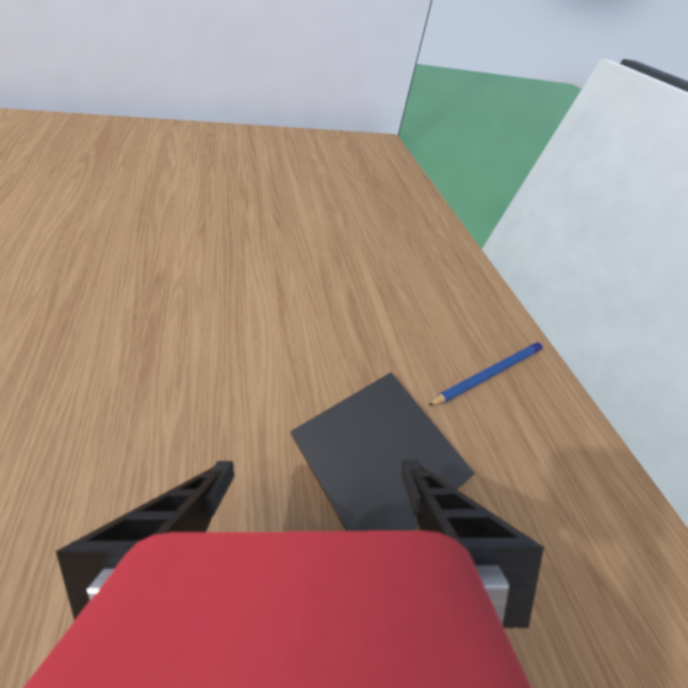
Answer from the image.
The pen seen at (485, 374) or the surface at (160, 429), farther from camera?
the pen seen at (485, 374)

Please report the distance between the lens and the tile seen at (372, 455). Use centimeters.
17.3 cm

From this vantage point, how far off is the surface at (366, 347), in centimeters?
22.7 cm

